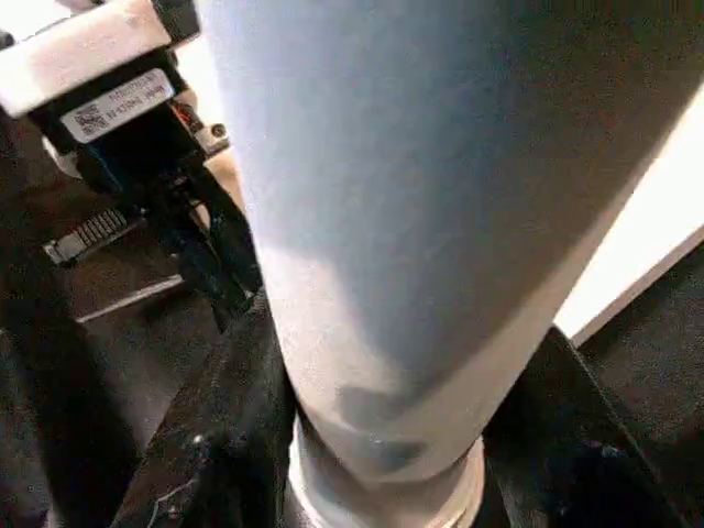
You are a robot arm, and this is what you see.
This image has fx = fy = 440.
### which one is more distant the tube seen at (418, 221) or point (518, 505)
Point (518, 505)

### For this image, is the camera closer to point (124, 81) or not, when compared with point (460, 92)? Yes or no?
No

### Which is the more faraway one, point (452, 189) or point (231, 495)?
Point (231, 495)

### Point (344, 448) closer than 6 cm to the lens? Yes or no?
No

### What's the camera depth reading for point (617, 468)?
5.9 cm

